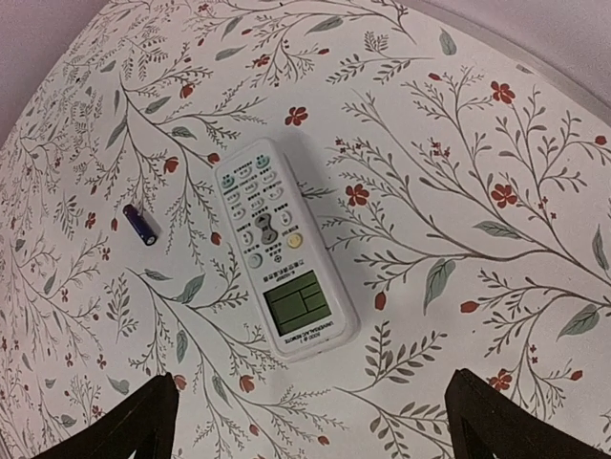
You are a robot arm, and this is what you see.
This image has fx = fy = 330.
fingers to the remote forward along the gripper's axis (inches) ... 3.7
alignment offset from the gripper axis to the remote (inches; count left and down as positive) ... [0.6, -0.1]
